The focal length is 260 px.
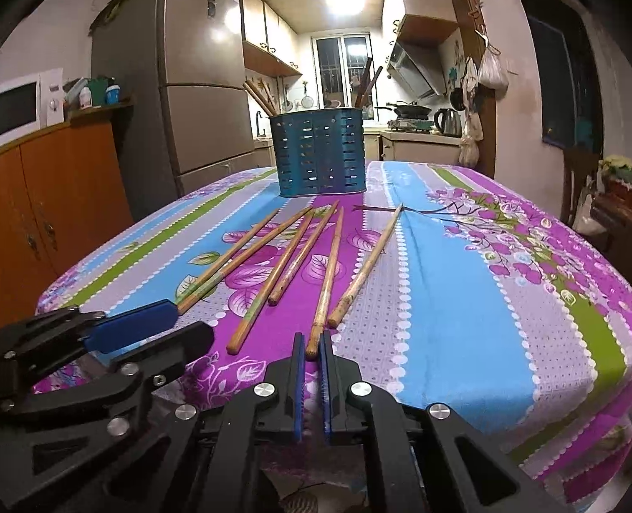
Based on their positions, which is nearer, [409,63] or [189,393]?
[189,393]

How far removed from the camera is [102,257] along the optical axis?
0.301 metres

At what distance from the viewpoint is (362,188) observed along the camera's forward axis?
416 millimetres

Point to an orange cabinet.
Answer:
(48, 204)

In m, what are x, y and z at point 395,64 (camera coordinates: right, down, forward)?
(0.852, -2.080, 2.089)

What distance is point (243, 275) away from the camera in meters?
0.210

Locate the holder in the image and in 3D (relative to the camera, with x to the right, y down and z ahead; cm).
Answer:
(318,152), at (0.4, -16.4, 38.3)

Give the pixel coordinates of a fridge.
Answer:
[203, 104]

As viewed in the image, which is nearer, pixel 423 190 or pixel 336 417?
pixel 336 417

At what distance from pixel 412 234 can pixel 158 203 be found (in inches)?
38.65

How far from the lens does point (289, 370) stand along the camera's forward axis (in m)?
0.091

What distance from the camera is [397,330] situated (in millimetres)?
138

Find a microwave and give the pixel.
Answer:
[7, 109]

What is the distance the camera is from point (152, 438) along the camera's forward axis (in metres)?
0.048

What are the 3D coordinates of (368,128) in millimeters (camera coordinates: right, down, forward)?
(658, -1610, 2899)

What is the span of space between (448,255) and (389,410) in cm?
17.7

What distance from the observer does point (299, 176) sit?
1.336ft

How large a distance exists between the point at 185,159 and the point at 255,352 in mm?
908

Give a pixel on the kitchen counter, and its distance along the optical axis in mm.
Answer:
(415,136), 1407 mm

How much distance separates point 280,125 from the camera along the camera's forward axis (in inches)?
14.60

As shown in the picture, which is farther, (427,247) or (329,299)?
(427,247)

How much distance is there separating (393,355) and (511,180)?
157.4 centimetres
